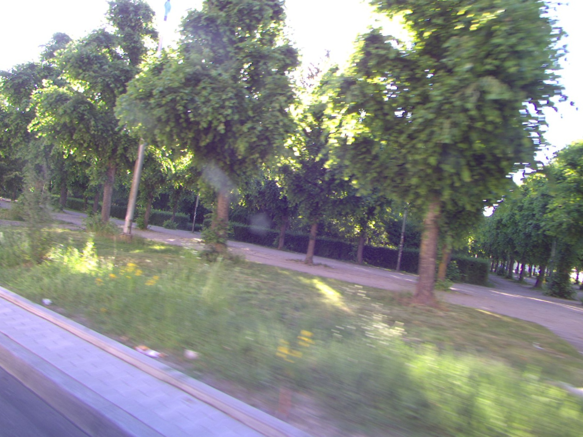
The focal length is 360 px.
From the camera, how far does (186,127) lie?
32.5 ft

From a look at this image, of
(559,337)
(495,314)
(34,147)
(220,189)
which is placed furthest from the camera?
(34,147)

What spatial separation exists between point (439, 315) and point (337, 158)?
451 centimetres

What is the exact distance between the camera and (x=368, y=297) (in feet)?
28.3

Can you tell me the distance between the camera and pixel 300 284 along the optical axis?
363 inches

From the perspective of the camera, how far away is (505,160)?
7168mm

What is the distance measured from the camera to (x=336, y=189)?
53.6 feet

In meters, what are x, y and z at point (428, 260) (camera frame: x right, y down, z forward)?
(3.22, 0.94, 8.32)

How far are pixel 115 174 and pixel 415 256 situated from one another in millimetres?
20261

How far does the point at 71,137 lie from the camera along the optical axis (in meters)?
15.2

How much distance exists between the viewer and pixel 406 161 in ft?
28.1

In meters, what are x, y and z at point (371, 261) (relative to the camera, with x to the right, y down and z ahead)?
(6.38, 3.26, 28.19)

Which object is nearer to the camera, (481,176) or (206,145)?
(481,176)

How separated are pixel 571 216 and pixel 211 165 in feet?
53.5

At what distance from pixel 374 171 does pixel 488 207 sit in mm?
7151

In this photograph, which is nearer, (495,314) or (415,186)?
(415,186)

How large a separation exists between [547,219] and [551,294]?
455cm

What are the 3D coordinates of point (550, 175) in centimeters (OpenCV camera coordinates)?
(573, -91, 783)

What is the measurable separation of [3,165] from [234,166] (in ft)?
68.5

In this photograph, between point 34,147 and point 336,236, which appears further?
point 336,236

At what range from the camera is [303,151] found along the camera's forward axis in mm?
18710

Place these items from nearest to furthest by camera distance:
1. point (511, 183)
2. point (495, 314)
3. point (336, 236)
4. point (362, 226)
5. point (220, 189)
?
point (511, 183)
point (495, 314)
point (220, 189)
point (362, 226)
point (336, 236)

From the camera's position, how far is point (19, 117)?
18058 mm
